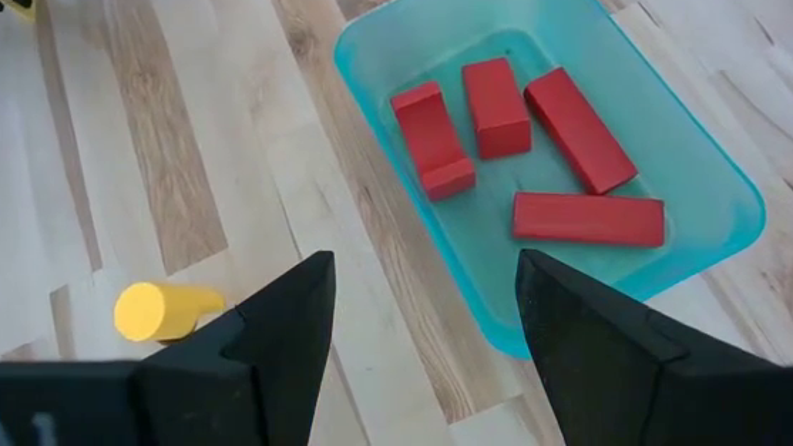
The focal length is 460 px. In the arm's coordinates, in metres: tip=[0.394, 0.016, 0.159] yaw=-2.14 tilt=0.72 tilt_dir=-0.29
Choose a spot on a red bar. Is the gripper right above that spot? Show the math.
Red bar: pixel (602, 167)
Where the gripper would land: (464, 306)
Offset right in the picture ≈ 0.075 m
Offset up in the picture ≈ 0.075 m
Picture right, in the arm's axes = (cos(yaw), sin(yaw)) = (cos(-2.14), sin(-2.14)) = (-0.539, -0.842)
Picture up, in the arm's axes = (-sin(yaw), cos(yaw)) = (0.842, -0.539)
Move = offset right * picture right + offset up * picture up = 0.075 * (-0.539, -0.842) + 0.075 * (0.842, -0.539) = (0.023, -0.104) m
Goal = tip + move = (0.394, 0.016) + (0.023, -0.104) = (0.417, -0.088) m
Length of the move = sqrt(0.023^2 + (-0.104)^2) = 0.107 m
Lined up (within 0.02 m)? 0.107 >= 0.02, so no
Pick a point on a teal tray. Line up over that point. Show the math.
Teal tray: pixel (508, 6)
Where the gripper would land: (464, 306)
Offset right in the picture ≈ 0.034 m
Offset up in the picture ≈ 0.182 m
Picture right, in the arm's axes = (cos(yaw), sin(yaw)) = (cos(-2.14), sin(-2.14)) = (-0.539, -0.842)
Picture up, in the arm's axes = (-sin(yaw), cos(yaw)) = (0.842, -0.539)
Move = offset right * picture right + offset up * picture up = 0.034 * (-0.539, -0.842) + 0.182 * (0.842, -0.539) = (0.135, -0.127) m
Goal = tip + move = (0.394, 0.016) + (0.135, -0.127) = (0.529, -0.111) m
Length of the move = sqrt(0.135^2 + (-0.127)^2) = 0.185 m
Lined up before the move (within 0.02 m)? 0.185 >= 0.02, so no
